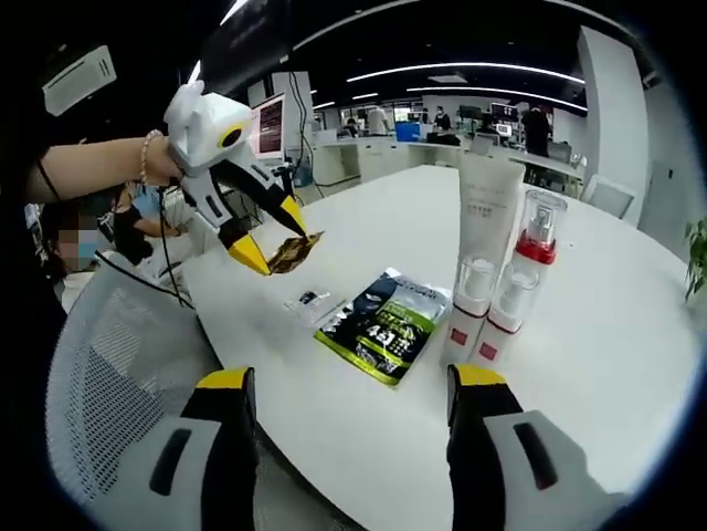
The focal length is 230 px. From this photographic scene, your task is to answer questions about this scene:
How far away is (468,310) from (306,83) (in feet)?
17.248

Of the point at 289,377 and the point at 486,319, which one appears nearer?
the point at 486,319

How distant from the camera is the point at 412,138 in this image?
8.175 ft

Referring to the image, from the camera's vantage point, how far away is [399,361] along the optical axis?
0.224m

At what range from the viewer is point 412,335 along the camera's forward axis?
0.814 ft

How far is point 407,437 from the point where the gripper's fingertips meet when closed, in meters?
0.101

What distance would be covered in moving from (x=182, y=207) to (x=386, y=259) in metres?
1.743

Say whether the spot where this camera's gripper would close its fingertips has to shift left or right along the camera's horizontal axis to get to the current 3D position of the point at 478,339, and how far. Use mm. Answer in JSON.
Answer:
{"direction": "right", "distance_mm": 94}

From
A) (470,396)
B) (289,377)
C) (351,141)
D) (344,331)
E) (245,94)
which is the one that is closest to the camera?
(470,396)

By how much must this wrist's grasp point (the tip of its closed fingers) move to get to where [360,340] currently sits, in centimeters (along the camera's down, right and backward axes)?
(2.8, 0.0, -12.5)

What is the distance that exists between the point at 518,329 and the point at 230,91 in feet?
3.110

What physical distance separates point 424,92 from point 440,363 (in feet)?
20.896

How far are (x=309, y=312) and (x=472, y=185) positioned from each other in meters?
0.246

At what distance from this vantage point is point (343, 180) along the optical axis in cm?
383.3

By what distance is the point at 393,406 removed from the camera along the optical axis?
18.4cm

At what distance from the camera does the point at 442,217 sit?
1.698 feet

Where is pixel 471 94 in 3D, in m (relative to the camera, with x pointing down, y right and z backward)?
(-4.035, 2.833, -3.839)

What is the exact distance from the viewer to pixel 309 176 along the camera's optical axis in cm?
371.4

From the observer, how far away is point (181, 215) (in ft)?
4.676

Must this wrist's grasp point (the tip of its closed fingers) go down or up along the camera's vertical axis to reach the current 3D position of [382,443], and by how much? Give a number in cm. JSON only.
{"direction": "down", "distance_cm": 9.4}

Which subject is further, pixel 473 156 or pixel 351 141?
pixel 351 141

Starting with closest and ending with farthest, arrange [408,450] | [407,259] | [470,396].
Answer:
1. [470,396]
2. [408,450]
3. [407,259]

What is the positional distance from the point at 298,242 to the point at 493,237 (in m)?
0.192

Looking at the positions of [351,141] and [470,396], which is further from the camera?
[351,141]

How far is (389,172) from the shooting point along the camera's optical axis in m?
2.706

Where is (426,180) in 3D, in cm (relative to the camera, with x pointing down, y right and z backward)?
(-32.8, 29.3, -82.4)

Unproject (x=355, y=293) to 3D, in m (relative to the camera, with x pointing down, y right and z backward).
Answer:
(0.039, 0.006, -0.328)
